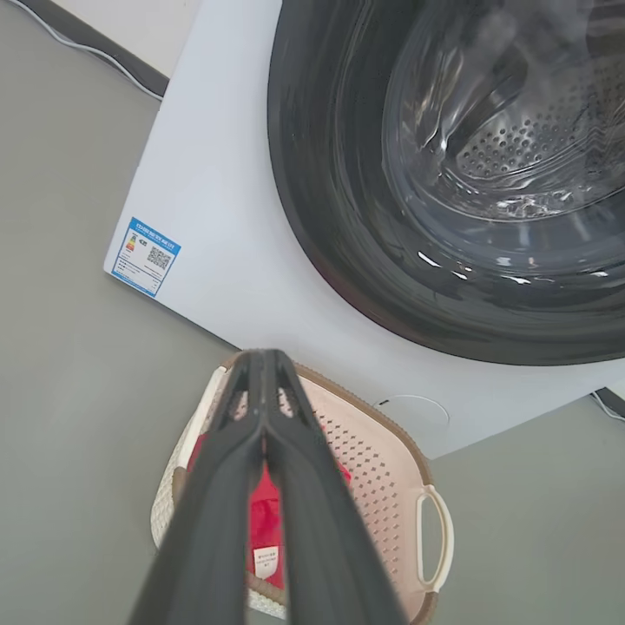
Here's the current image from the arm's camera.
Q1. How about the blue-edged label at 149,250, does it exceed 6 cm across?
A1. Yes

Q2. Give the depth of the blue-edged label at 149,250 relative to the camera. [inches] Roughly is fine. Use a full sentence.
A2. The blue-edged label at 149,250 is at a depth of 24 in.

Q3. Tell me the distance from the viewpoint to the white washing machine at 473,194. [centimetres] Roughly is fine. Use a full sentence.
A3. The range from the camera to the white washing machine at 473,194 is 46 cm.

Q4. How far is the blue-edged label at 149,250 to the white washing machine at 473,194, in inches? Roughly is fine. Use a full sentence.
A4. The real-world distance between the blue-edged label at 149,250 and the white washing machine at 473,194 is approximately 17 in.

